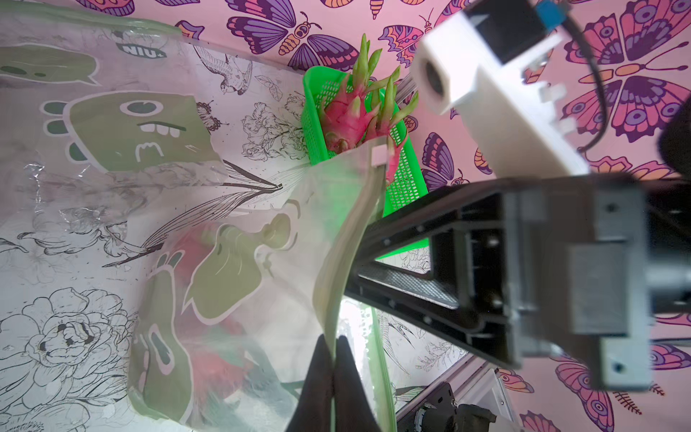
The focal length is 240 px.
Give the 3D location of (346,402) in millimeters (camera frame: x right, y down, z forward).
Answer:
(3, 47, 63)

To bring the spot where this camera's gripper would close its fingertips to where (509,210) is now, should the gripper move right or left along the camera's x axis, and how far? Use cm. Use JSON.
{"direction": "right", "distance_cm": 6.2}

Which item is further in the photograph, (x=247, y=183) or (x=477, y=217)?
(x=247, y=183)

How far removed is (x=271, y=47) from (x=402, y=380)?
2.359 ft

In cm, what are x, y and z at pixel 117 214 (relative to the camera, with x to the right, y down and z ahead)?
(-28.5, 0.4, 31.9)

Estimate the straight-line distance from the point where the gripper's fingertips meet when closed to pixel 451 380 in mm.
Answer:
595

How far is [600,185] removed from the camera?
0.238ft

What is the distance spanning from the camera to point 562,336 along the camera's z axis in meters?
0.079

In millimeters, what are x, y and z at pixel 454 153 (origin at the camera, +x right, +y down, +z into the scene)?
(341, -154, 689)

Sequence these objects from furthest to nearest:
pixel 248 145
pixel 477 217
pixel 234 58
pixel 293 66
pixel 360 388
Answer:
pixel 293 66, pixel 234 58, pixel 248 145, pixel 477 217, pixel 360 388

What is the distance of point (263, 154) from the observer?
46.8cm

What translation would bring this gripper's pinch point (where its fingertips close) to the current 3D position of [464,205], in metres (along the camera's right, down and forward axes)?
(0.050, -0.053, -0.002)

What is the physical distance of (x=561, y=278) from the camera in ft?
0.249

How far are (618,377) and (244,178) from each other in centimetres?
44.5

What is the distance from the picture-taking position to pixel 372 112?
51.1cm

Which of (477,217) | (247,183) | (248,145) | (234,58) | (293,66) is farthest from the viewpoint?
(293,66)

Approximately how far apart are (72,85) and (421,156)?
0.766 metres

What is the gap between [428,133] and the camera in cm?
74.8

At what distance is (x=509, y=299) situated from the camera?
3.44 inches

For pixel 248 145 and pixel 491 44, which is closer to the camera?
pixel 491 44

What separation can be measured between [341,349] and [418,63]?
125mm

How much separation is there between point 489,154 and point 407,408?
504 millimetres

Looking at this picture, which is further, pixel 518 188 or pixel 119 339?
pixel 119 339

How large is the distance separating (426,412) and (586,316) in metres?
0.513

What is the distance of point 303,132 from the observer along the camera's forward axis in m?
0.540

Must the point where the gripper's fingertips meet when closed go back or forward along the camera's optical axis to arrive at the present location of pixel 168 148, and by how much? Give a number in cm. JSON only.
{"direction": "forward", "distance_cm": 19.3}

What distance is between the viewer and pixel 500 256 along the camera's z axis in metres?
0.090
